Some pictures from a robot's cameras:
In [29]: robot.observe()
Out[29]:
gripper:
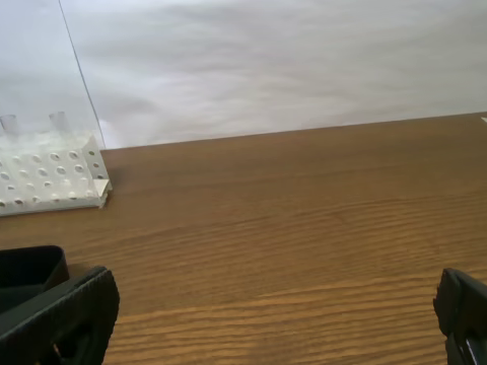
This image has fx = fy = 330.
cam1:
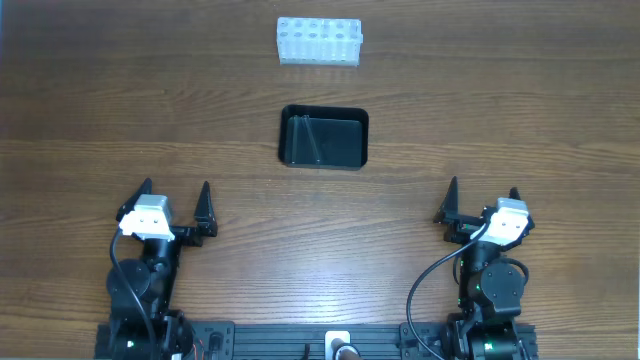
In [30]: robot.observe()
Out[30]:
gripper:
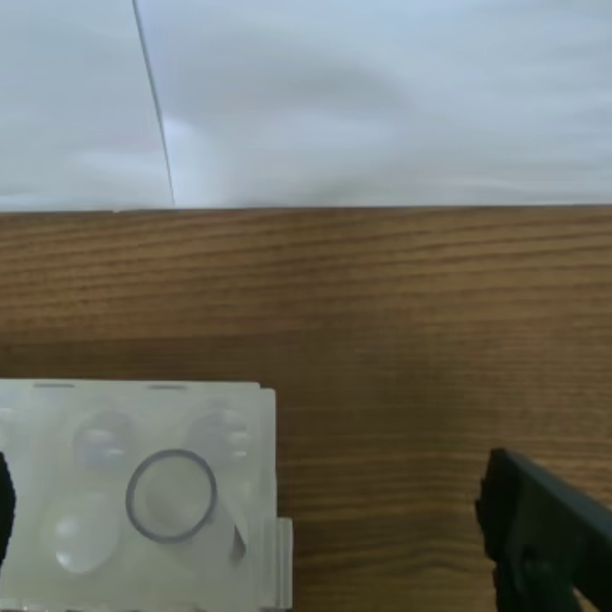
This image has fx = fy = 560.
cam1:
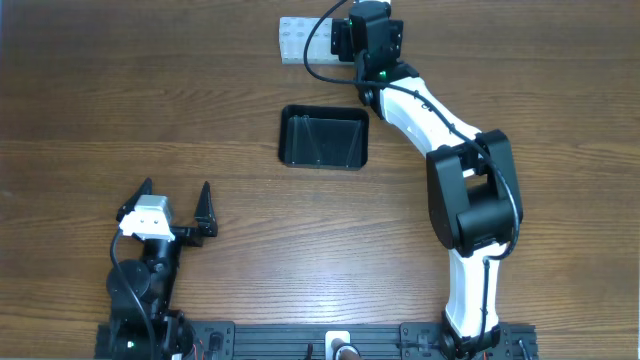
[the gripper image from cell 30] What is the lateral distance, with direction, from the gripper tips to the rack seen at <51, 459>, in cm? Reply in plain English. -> Roughly 5 cm left.
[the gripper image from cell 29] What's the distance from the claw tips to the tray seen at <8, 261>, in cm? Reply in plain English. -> That's about 34 cm.
